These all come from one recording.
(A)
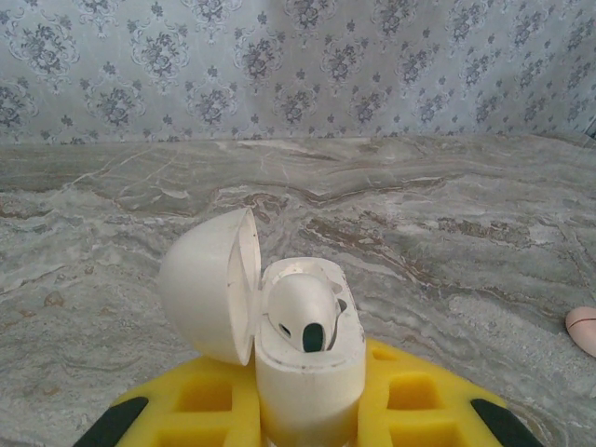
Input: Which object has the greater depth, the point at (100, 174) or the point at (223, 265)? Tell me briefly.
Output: The farther one is the point at (100, 174).
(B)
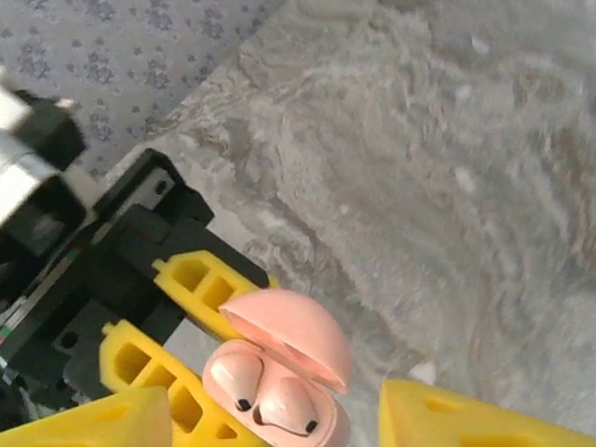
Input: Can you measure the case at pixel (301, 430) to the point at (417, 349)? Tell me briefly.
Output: Just about 27.8 cm.
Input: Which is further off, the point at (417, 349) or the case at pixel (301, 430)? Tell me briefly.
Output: That's the point at (417, 349).
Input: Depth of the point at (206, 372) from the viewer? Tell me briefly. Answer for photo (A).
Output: Its depth is about 7.0 cm.
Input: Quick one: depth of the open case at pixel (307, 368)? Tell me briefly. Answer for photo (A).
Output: The camera is 5.7 cm from the open case at pixel (307, 368).
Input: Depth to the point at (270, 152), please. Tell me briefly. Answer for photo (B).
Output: It's 59.7 cm away.
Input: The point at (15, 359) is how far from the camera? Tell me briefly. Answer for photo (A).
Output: Close to 24.6 cm.
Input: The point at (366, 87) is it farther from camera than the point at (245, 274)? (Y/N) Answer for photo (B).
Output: Y
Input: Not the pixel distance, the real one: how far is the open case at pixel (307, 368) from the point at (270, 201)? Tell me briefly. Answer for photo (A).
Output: That's roughly 35.7 cm.
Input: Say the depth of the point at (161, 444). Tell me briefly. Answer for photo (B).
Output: It's 9.0 cm away.
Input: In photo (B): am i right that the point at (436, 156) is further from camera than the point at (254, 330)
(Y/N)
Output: Y
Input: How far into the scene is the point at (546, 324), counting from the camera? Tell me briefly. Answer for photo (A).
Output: Its depth is about 34.2 cm.
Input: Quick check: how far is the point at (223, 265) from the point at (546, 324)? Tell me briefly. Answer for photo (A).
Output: They're about 38.5 cm apart.
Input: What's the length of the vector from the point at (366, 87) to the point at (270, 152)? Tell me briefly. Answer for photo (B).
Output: The distance is about 13.1 cm.
